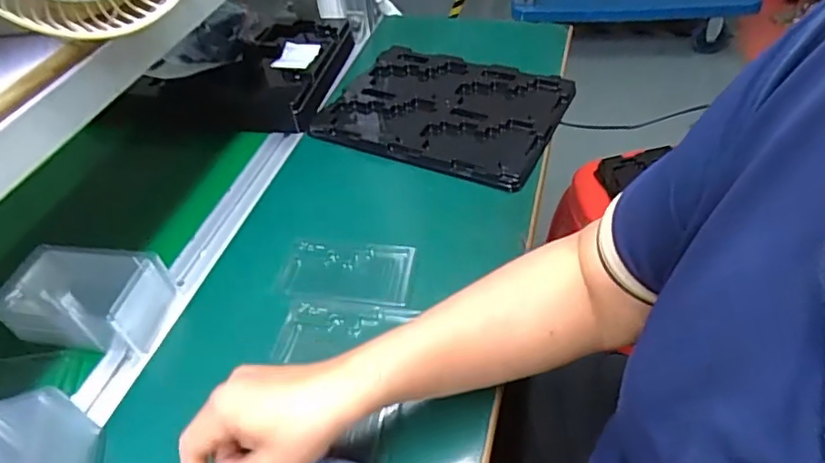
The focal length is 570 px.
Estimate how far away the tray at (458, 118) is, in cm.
72.7
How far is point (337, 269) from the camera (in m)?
0.545
